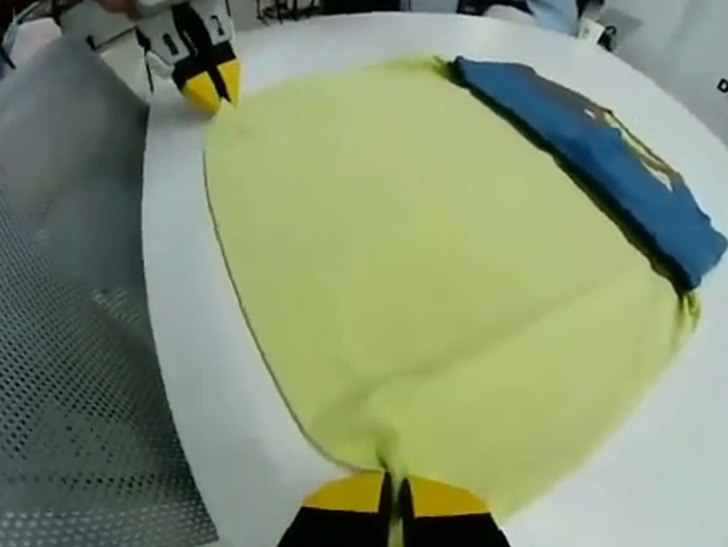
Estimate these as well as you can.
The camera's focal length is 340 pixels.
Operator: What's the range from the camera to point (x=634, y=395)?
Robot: 12.7 centimeters
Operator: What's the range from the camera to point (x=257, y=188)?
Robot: 20.2 centimeters
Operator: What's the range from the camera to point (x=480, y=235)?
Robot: 18.2 centimeters
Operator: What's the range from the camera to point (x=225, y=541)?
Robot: 9.5 centimeters
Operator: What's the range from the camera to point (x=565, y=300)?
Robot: 15.8 centimeters
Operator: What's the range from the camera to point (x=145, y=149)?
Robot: 24.8 centimeters
